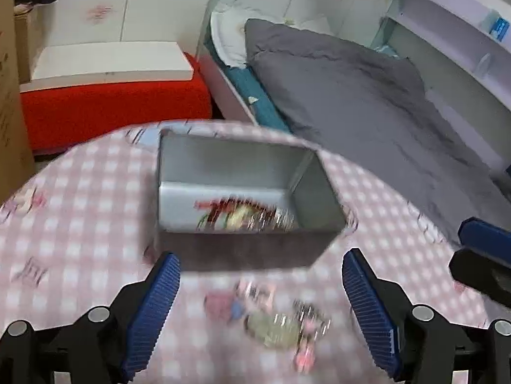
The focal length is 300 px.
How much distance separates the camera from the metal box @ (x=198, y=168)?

27.0 cm.

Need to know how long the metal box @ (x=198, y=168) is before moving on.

16.3 cm.

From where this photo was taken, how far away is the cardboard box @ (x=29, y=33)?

67.9 cm.

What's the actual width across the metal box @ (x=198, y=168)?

10.9 cm.

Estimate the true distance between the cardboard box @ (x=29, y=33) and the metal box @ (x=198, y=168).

92.4 cm.

